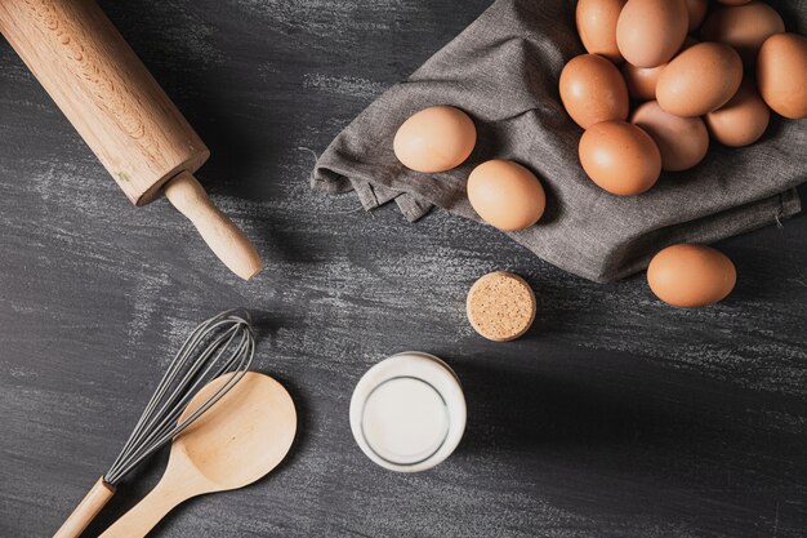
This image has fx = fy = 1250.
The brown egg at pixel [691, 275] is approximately 3.8 centimeters in width.
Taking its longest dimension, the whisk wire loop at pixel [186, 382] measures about 14.9 centimeters.
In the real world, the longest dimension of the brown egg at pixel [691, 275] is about 5.5 centimeters.
